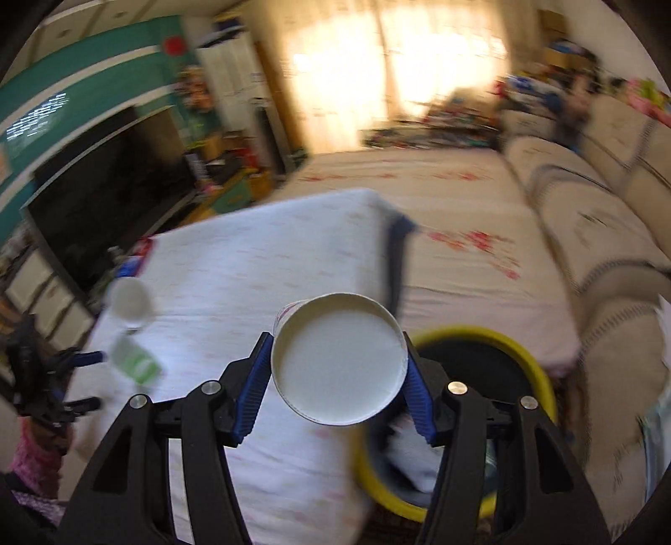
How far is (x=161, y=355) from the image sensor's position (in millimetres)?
303

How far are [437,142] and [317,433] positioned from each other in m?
2.423

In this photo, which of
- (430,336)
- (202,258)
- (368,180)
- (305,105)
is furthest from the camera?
(305,105)

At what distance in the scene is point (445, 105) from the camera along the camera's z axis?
1.983m

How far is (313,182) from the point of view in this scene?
1.982m

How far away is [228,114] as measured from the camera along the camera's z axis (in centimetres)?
211.2

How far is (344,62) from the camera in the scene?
77.05 inches

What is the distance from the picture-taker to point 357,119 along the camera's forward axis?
7.855 feet

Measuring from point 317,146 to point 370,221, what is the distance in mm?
2703

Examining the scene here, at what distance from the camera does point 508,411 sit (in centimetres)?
6.0

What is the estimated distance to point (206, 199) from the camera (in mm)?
1803

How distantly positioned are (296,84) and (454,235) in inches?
94.56

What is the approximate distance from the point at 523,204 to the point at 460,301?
2.812 ft

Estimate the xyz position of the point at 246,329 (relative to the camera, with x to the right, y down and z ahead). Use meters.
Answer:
(-0.107, 0.068, 0.304)

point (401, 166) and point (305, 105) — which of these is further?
point (305, 105)

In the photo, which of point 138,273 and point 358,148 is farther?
point 358,148

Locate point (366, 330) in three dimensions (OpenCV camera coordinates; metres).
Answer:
(0.013, 0.021, 0.097)

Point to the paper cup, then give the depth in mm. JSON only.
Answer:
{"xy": [339, 364], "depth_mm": 91}

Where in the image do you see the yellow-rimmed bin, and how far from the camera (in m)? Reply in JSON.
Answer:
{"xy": [524, 364], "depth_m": 0.222}
